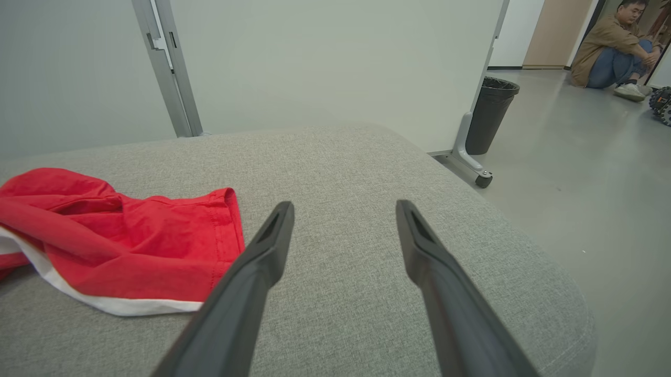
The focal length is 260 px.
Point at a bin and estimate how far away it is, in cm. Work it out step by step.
Pixel: (489, 112)
Opposite edges: (478, 154), (503, 80)
Apparent size = sqrt((503 - 478)^2 + (154 - 80)^2) = 78 px
Real size ≈ 33.6 cm
Distance from the camera = focal length * real size / apparent size = 260 * 33.6 / 78 = 112.0 cm
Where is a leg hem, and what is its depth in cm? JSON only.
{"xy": [225, 230], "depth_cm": 23.9}
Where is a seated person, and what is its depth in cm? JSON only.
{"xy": [611, 47], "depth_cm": 217.2}
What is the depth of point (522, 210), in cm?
94.8
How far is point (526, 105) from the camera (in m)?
1.930
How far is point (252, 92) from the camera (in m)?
0.715
